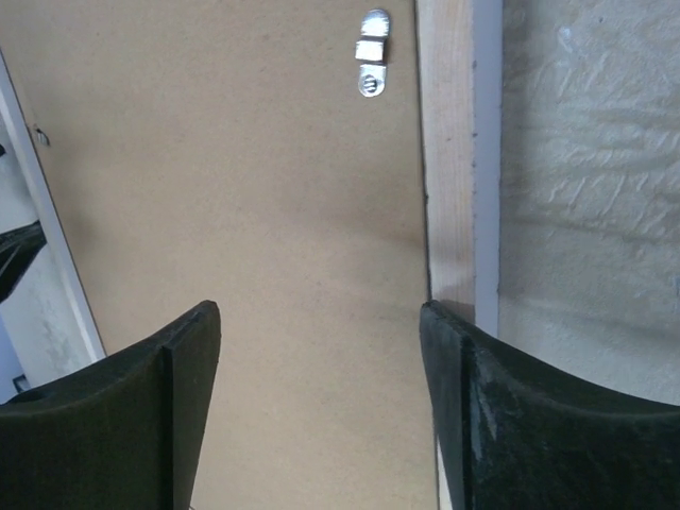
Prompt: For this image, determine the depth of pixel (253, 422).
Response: About 28.8 cm

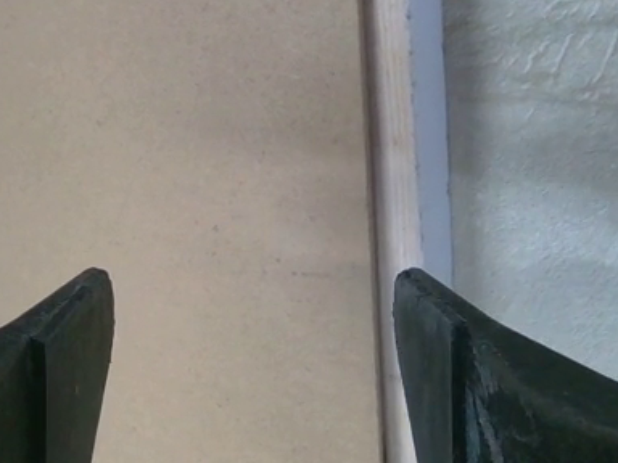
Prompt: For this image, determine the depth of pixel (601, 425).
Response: About 7.0 cm

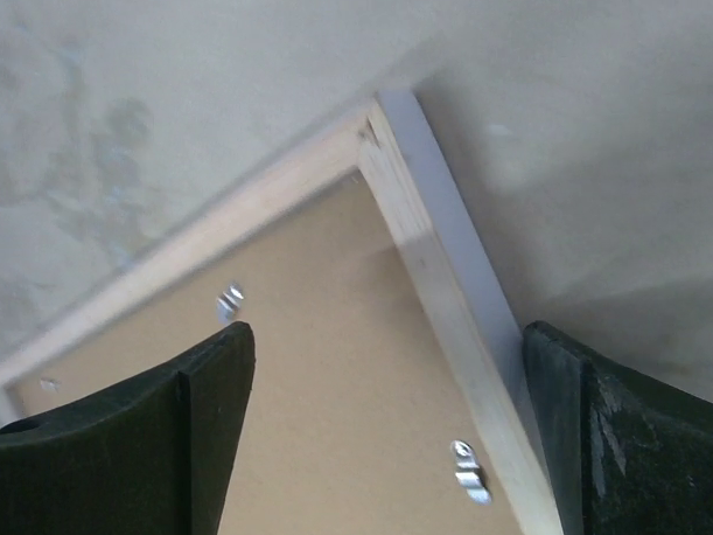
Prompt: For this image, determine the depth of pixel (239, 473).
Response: About 25.8 cm

